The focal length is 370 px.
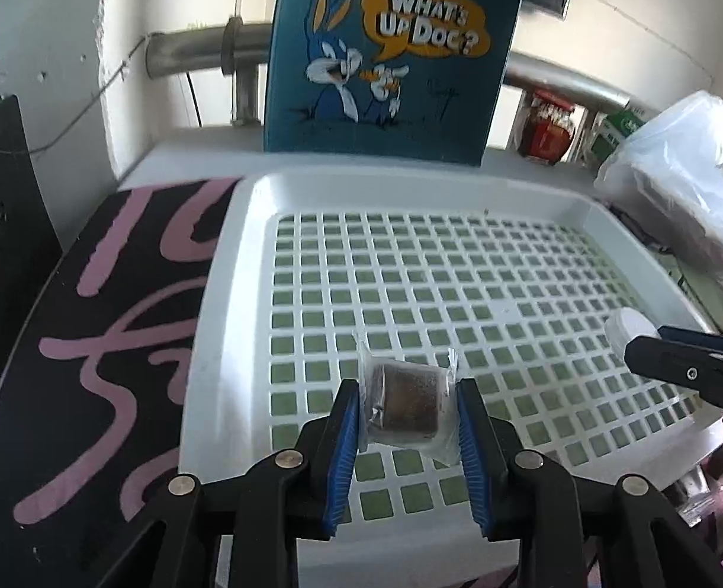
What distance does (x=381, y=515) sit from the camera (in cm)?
11.6

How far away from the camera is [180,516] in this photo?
57 millimetres

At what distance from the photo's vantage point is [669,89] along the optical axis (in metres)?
1.271

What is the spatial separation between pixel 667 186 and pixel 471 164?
255 mm

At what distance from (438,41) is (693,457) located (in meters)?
0.415

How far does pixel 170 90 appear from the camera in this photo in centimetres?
42.5

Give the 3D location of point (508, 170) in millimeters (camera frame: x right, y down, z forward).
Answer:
(180, -156, 410)

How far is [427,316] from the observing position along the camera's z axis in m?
0.194

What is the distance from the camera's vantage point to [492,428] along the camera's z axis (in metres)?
0.087

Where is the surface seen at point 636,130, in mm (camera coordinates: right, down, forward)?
(390, -243, 375)

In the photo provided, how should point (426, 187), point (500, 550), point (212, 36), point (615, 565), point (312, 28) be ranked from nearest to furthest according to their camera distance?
point (615, 565), point (500, 550), point (426, 187), point (312, 28), point (212, 36)

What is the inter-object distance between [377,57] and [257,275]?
0.916 feet

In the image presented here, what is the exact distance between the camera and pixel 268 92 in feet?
1.075

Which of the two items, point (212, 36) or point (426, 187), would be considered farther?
point (212, 36)

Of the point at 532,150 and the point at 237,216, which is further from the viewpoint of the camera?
the point at 532,150

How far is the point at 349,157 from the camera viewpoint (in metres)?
0.375

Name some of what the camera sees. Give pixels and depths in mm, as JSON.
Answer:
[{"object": "square-grid perforated floor", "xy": [355, 297], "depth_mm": 199}, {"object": "disc", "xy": [628, 327], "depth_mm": 141}]
